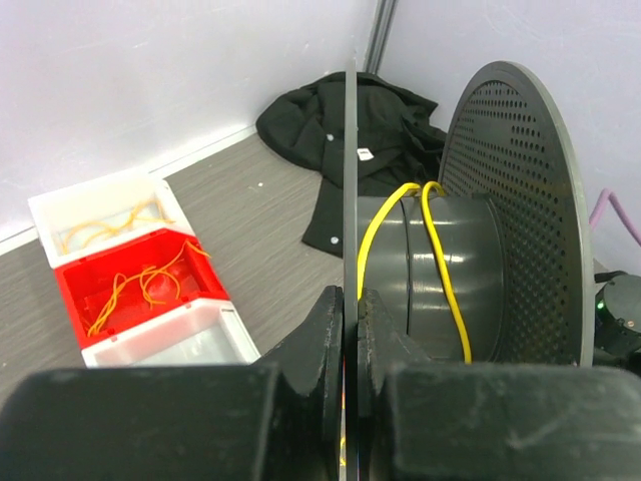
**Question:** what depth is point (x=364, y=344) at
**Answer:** Point (x=364, y=344) appears at a camera distance of 9.3 cm.

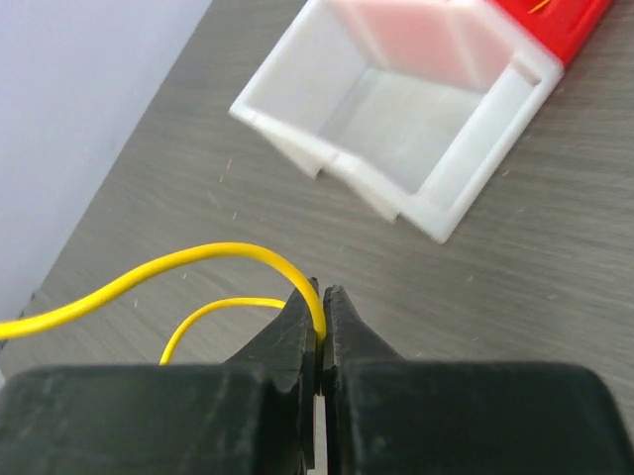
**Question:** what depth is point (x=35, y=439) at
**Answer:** Point (x=35, y=439) appears at a camera distance of 3.2 cm.

